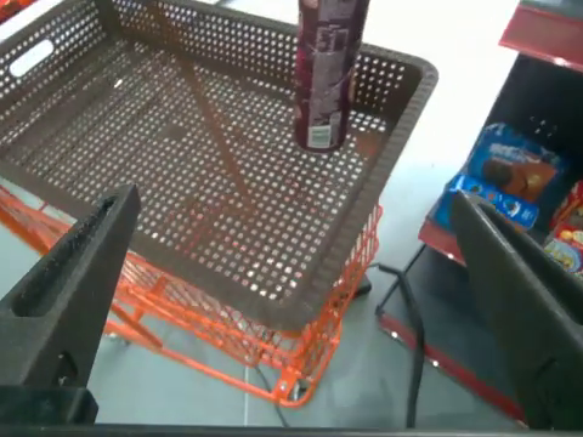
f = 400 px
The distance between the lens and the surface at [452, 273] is 121.7 cm.
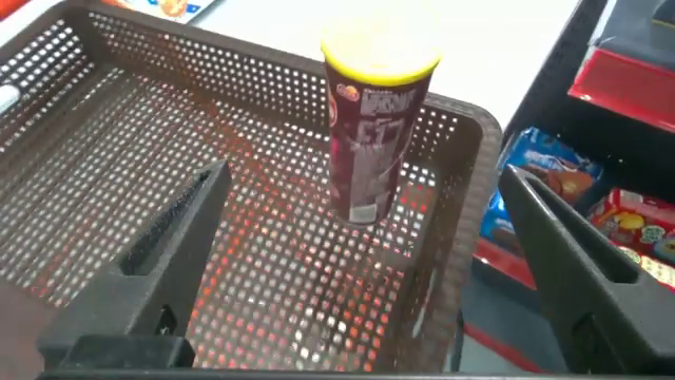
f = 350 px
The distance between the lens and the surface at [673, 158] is 54.8 cm.
